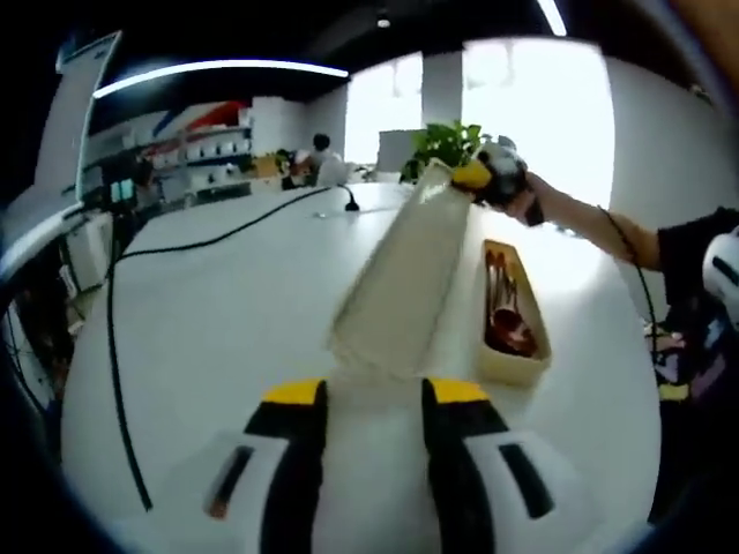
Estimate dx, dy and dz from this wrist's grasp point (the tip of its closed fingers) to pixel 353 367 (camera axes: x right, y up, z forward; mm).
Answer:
(-11, -7, 14)

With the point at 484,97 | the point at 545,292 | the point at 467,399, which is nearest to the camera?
the point at 467,399

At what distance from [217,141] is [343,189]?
14.580 ft

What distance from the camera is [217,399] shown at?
0.331 feet

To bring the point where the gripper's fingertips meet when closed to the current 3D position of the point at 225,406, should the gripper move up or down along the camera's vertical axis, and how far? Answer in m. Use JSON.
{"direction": "down", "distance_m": 0.023}

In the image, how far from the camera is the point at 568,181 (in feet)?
5.619

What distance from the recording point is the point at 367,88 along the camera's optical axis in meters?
3.193

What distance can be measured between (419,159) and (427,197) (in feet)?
3.049

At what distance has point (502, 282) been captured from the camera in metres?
0.237

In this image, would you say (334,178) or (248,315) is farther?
(334,178)

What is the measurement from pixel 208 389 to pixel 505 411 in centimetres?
17.3

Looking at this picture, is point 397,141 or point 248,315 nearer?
point 248,315

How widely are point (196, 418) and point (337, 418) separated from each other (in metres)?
0.080

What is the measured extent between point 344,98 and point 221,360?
4853 mm

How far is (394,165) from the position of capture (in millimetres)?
2926

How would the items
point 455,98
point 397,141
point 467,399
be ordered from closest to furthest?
point 467,399
point 455,98
point 397,141

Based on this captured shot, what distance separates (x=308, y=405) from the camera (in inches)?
3.38

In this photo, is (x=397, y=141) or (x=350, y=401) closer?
(x=350, y=401)

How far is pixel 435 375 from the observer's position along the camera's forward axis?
13.4 centimetres

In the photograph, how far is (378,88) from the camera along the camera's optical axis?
3.063 meters

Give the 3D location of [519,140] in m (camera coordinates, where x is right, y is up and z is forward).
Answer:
(1.526, 1.428, 1.965)

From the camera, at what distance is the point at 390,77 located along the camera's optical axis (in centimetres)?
281.6

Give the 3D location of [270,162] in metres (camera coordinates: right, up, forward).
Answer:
(-1.278, 1.346, 2.499)

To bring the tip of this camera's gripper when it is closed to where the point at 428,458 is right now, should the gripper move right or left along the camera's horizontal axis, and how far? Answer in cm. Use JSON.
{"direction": "right", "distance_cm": 2.6}

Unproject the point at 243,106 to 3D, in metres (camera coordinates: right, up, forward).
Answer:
(-2.722, 3.401, 3.481)

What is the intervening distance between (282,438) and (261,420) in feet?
0.047

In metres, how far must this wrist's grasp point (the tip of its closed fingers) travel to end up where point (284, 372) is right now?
0.054
